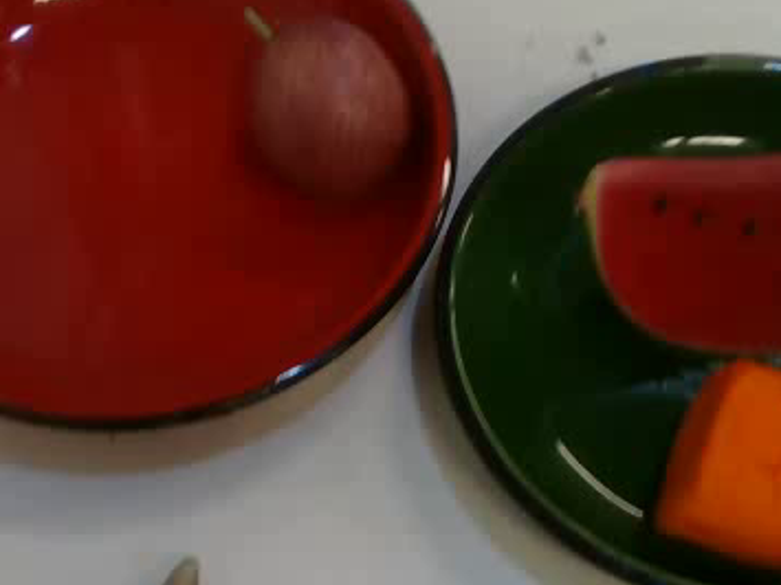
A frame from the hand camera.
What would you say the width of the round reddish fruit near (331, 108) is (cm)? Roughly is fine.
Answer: about 6 centimeters
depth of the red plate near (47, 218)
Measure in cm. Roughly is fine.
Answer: about 53 centimeters
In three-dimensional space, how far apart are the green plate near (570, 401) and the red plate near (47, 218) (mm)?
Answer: about 217 millimeters
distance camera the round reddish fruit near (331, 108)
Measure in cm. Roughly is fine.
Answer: about 48 centimeters
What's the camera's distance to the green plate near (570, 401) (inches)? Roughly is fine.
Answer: about 19 inches
